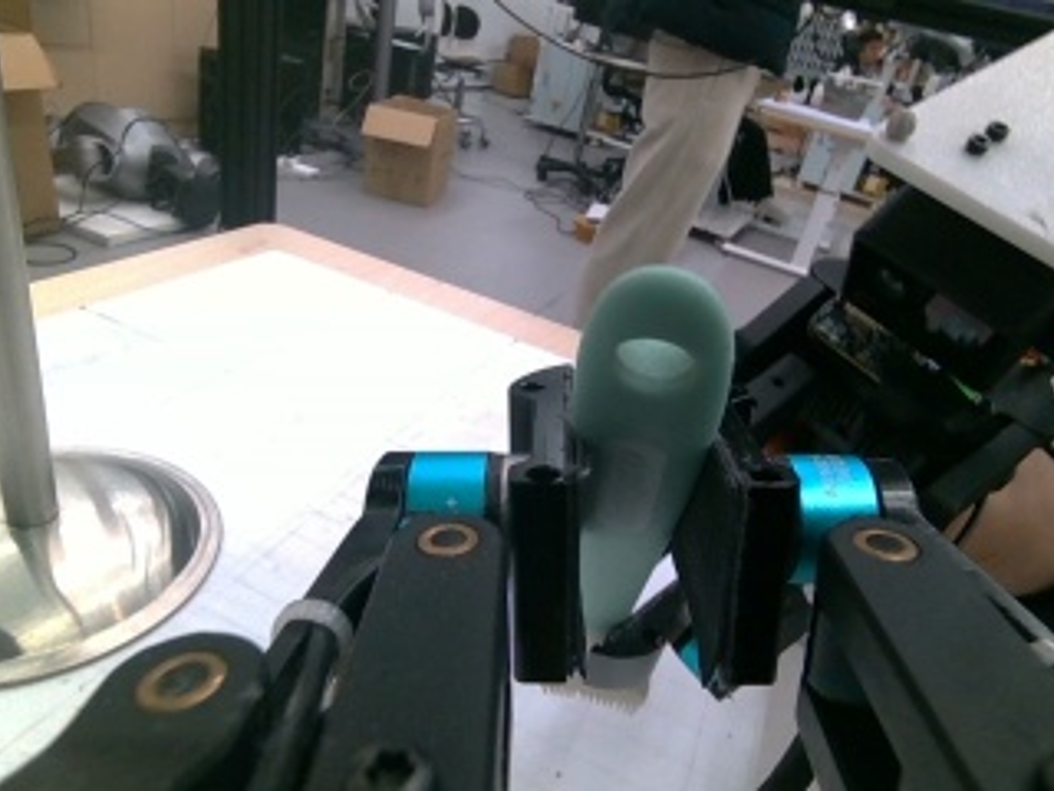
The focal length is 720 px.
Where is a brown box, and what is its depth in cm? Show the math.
Pixel: (410, 126)
Endpoints: (368, 145), (449, 154)
Span in pixels = √((449 − 368)² + (154 − 145)²) = 81 px
True span ≈ 32.6 cm
Depth = focal length × true span ÷ span in pixels = 720 × 32.6 ÷ 81 = 289.8 cm
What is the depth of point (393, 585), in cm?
6.3
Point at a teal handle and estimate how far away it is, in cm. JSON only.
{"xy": [653, 377], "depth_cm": 8.5}
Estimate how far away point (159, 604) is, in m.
0.30
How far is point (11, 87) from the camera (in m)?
1.74
